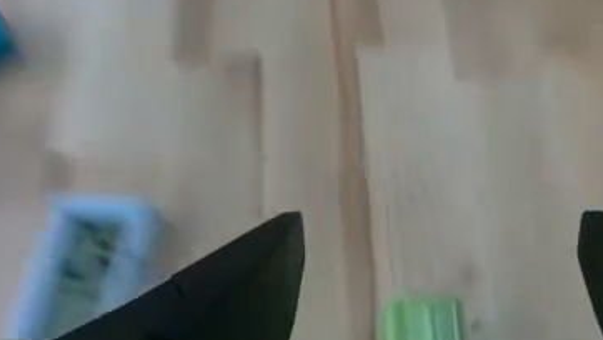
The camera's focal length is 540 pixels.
Input: camera distance: the surface at (x=44, y=30) less than the surface at (x=19, y=185)?
A: No
B: Yes
Output: A
Input: How far into the scene is the surface at (x=30, y=259), counting from the camera?
A: 33 cm
B: 22 cm
C: 49 cm
D: 15 cm
Output: B
Input: How far does the surface at (x=532, y=335) lie from the point of view of this shot?
A: 6 cm
B: 10 cm
C: 3 cm
D: 18 cm
Output: D
Input: Any idea how far the surface at (x=44, y=30) is from the surface at (x=30, y=259)?
A: 6 cm
B: 3 cm
C: 11 cm
Output: C
Input: What's the camera's distance to the surface at (x=343, y=244)?
A: 21 cm
B: 7 cm
C: 12 cm
Output: A
